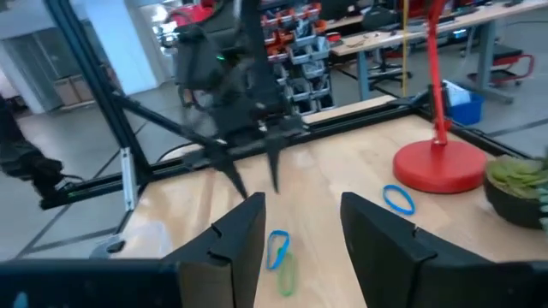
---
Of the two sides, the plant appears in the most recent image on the right.
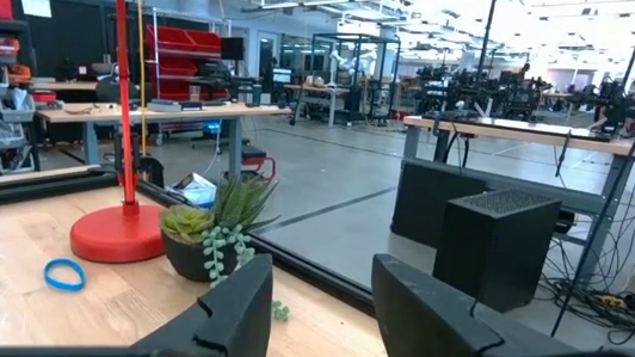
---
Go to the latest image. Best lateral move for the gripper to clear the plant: right.
